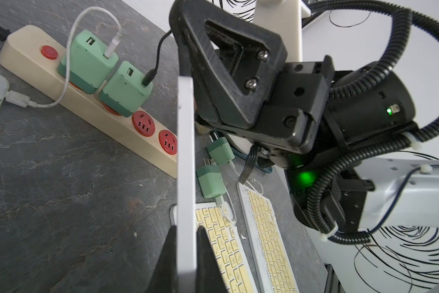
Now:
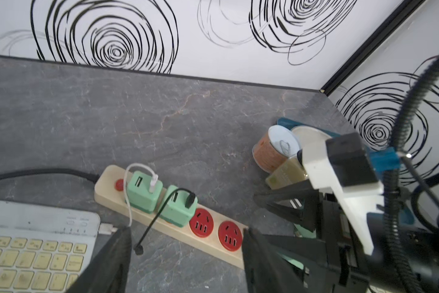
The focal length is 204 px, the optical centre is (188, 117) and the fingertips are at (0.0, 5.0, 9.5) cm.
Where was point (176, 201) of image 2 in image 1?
[132, 76]
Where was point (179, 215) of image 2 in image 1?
[133, 93]
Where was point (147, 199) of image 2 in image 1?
[100, 64]
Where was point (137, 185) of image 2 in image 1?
[89, 43]
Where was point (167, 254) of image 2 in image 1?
[101, 148]
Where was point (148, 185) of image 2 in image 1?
[105, 47]
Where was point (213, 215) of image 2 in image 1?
[155, 122]
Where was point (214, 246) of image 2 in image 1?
[155, 146]
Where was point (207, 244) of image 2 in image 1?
[148, 143]
